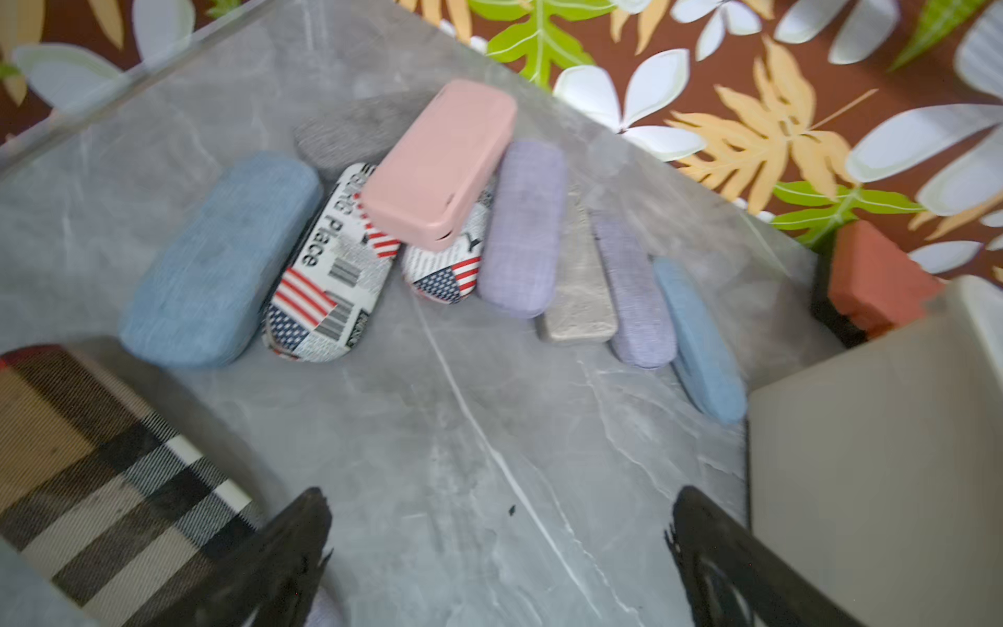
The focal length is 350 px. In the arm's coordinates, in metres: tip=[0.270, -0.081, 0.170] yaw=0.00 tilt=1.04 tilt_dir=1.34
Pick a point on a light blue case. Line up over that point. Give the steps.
Light blue case: at (193, 312)
Going straight down, the gripper lands at: (412, 519)
Offset right in the image ≈ -0.140 m
Offset up in the image ≈ 0.096 m
Image right, in the arm's axes = (cos(yaw), sin(yaw)) = (cos(0.00), sin(0.00)) = (1.000, 0.000)
Image up, in the arm's axes = (-sin(yaw), cos(yaw)) = (0.000, 1.000)
Move = offset right × image right + offset up × image up = -0.140 × (1.000, 0.000) + 0.096 × (0.000, 1.000) = (-0.140, 0.096) m
Target = tip + move = (0.270, -0.081) + (-0.140, 0.096) = (0.130, 0.015) m
Distance to move = √((-0.140)² + 0.096²) = 0.170 m
Lined up before the move (within 0.02 m)? 0.170 ≥ 0.02, so no
